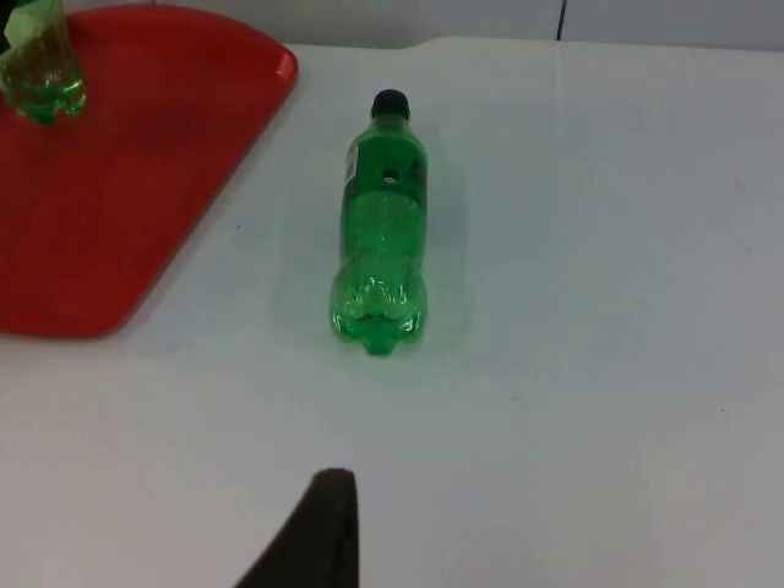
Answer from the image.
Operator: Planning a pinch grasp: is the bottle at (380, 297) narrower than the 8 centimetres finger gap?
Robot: Yes.
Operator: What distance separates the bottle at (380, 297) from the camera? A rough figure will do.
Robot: 45 centimetres.
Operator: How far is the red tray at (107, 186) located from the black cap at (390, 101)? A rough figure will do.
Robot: 23 centimetres.
